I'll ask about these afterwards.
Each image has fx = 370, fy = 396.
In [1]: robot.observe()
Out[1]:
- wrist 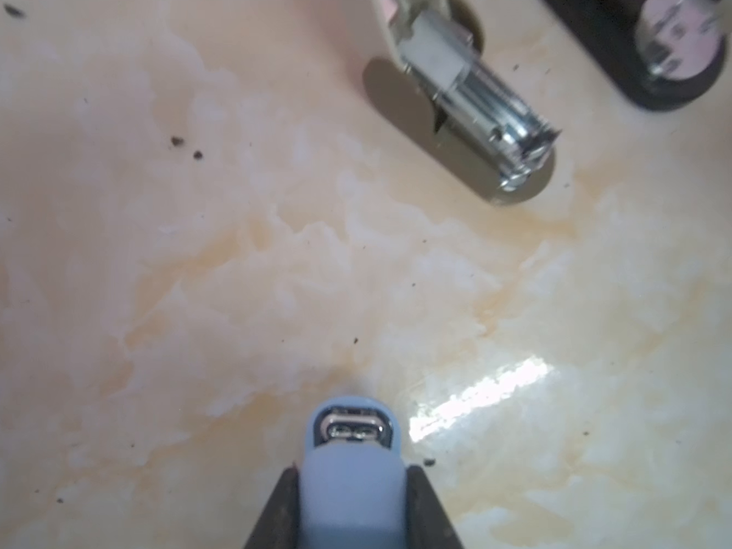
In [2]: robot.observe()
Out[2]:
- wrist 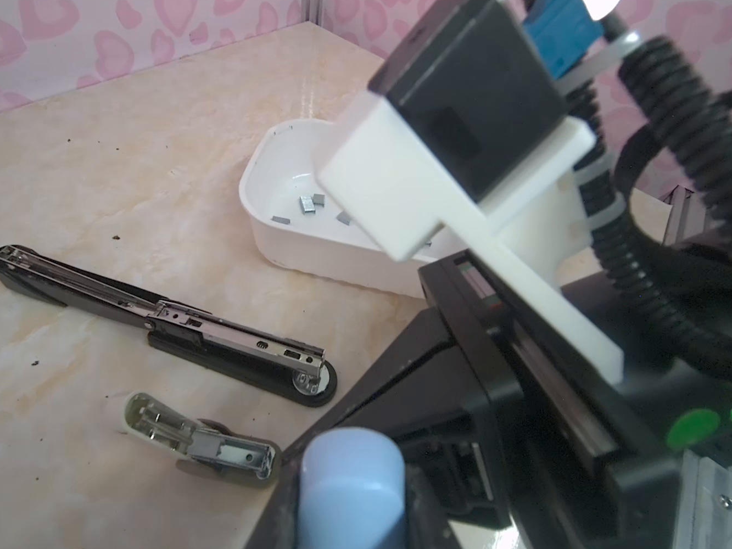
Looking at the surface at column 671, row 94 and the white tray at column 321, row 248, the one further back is the white tray at column 321, row 248.
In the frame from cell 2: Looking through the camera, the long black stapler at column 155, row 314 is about 27.5 cm away.
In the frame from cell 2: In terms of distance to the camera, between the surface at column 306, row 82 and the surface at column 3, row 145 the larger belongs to the surface at column 306, row 82.
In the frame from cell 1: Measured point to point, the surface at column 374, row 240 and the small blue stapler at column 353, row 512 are 7.5 cm apart.
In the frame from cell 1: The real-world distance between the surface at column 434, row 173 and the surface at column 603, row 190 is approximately 6.0 cm.
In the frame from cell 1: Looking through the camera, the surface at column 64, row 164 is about 11.5 cm away.
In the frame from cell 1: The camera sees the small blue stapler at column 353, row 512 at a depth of 7.5 cm.
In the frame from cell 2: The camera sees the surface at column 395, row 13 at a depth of 69.3 cm.
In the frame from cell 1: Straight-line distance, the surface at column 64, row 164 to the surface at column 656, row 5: 19.3 cm.
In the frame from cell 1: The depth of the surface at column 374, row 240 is 12.4 cm.
